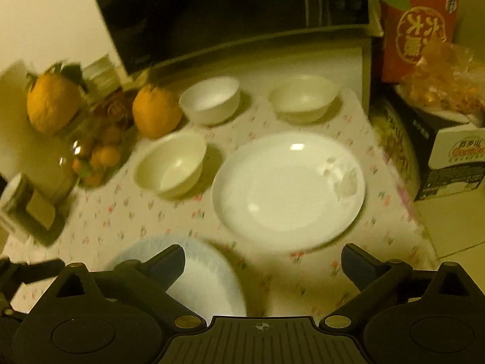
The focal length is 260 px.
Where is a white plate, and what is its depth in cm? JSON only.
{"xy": [290, 192], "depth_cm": 30.5}
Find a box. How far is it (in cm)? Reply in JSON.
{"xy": [454, 153], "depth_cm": 46.9}
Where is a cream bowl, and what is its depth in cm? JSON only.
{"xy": [168, 169], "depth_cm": 37.1}
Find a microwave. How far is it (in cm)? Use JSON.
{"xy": [166, 3], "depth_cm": 30.5}
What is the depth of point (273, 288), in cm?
23.2
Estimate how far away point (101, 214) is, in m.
0.341
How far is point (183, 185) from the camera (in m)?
0.311
